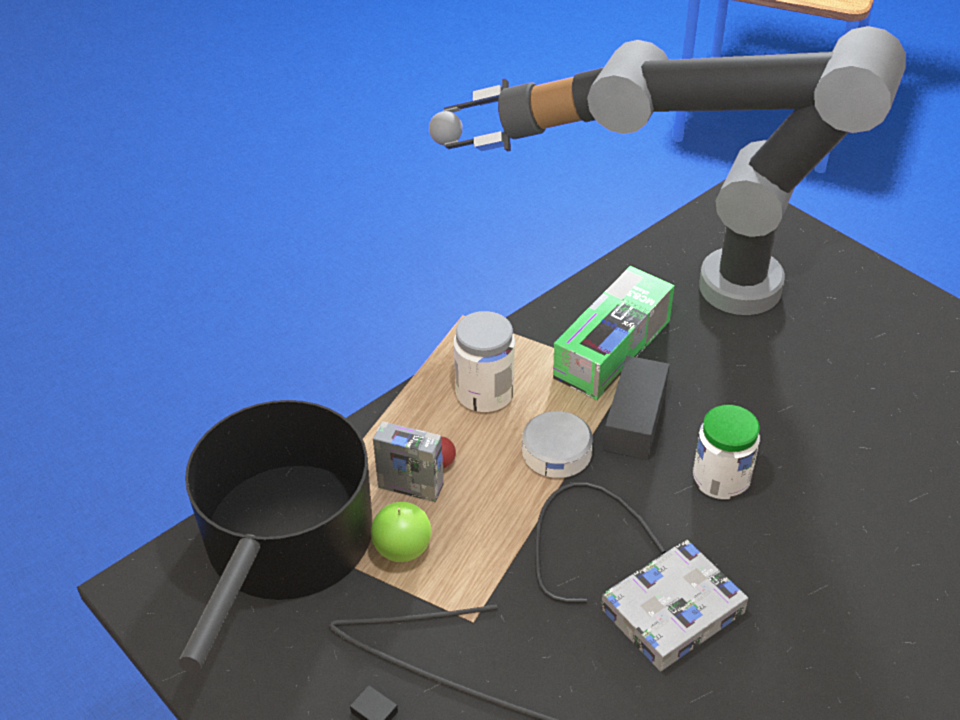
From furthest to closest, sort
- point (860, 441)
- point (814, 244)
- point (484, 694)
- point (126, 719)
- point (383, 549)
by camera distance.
point (126, 719) > point (814, 244) > point (860, 441) > point (383, 549) > point (484, 694)

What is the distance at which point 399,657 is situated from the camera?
1315 millimetres

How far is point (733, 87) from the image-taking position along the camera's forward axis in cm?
150.7

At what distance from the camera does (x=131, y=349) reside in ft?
9.009

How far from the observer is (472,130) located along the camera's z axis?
333.4cm

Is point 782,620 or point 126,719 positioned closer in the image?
point 782,620

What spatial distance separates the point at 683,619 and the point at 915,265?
73.59 inches

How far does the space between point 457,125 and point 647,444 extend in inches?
21.74

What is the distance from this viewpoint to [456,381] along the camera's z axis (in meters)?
1.555

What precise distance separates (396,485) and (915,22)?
114.01 inches

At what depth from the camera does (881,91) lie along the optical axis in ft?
4.565

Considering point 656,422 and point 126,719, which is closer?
point 656,422

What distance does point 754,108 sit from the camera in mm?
1518

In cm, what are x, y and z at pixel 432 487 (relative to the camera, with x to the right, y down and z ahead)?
(-5.6, 14.9, 144.3)

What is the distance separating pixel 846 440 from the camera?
5.001 feet

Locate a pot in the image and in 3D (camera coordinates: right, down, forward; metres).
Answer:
[277,494], at (-0.241, 0.160, 1.468)

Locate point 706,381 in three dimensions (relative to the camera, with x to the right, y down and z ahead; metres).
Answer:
(0.294, 0.028, 1.599)

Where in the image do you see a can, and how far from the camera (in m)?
(557, 444), 1.478 m

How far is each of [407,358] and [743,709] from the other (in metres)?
1.554
